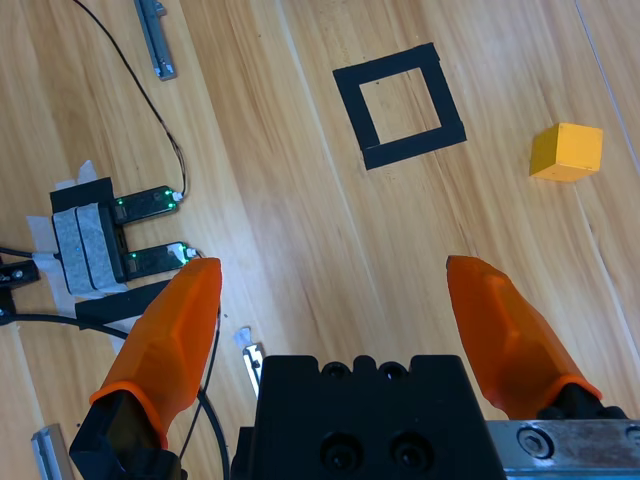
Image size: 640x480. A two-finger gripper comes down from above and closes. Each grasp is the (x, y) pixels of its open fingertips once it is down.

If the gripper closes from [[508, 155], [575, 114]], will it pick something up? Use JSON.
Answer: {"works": false, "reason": "slips"}

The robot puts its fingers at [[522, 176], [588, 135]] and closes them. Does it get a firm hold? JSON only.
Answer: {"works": true}

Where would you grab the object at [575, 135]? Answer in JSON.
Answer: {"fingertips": [[529, 128], [585, 184]]}

